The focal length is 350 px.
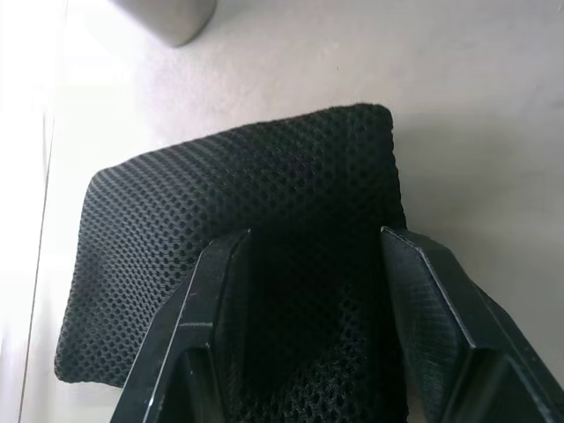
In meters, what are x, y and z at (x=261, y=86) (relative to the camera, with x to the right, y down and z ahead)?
(-0.009, -0.053, 0.146)

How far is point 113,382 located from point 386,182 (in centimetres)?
11.6

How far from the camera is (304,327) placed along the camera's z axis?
0.094m

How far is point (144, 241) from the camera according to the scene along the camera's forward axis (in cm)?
12.2

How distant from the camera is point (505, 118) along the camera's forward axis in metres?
0.098

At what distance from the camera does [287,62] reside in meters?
0.142

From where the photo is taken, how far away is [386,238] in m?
0.090

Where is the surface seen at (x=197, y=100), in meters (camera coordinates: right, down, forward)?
(-0.040, -0.053, 0.165)

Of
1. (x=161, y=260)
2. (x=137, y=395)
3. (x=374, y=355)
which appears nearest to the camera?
(x=137, y=395)

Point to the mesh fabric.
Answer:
[246, 185]

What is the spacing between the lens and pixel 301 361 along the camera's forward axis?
90 mm

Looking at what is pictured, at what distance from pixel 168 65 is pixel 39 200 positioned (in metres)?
0.108

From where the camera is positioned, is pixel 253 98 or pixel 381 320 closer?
pixel 381 320

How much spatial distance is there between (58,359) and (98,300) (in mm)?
29

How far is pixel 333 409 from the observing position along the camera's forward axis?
0.079 meters

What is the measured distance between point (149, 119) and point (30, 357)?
0.417ft

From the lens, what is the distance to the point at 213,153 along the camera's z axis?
0.368 feet
